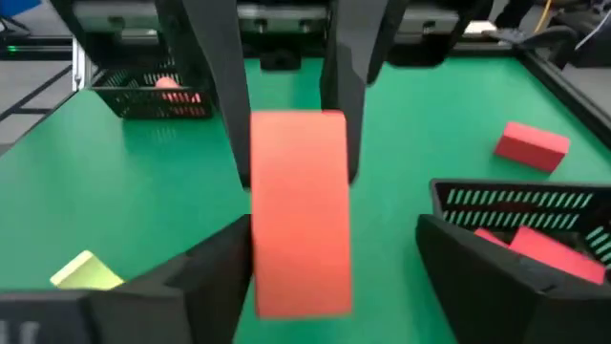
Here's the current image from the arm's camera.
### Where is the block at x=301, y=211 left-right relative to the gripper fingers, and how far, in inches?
left: 0.5

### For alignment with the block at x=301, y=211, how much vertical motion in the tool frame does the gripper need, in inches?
up: 0.6

